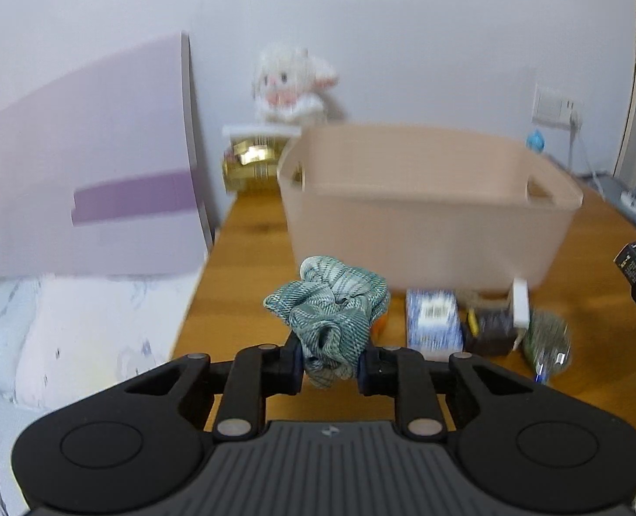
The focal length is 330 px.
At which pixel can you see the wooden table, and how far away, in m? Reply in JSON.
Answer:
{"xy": [251, 284], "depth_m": 0.349}

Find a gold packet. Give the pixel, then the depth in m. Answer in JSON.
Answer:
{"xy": [251, 167], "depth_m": 0.499}

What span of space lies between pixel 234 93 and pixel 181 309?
0.483 meters

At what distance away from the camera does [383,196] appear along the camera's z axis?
0.240 meters

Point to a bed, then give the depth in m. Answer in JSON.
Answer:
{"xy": [68, 319], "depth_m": 0.658}

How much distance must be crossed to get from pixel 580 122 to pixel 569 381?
0.777 m

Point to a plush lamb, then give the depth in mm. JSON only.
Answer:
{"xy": [288, 84], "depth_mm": 517}

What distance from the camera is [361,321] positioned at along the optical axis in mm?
144

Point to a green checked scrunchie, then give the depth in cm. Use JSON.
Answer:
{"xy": [330, 315], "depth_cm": 14.7}

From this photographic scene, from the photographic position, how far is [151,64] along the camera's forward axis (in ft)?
1.704

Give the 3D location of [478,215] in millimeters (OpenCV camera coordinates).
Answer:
(128, -34, 238)

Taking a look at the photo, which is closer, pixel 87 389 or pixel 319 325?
pixel 319 325

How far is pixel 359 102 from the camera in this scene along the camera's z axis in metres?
0.640

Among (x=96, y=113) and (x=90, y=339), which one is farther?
(x=90, y=339)

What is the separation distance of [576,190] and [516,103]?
52.1 centimetres

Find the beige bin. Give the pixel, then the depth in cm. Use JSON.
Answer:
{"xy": [426, 215], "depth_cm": 24.5}

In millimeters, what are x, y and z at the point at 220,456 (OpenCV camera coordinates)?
(-19, 37, 51)

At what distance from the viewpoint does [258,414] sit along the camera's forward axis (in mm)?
68

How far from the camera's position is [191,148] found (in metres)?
0.622

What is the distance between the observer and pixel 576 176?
22.39 inches

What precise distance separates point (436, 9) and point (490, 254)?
1.876 ft

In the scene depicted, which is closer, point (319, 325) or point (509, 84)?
point (319, 325)

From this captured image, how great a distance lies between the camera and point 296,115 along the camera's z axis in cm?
52.4
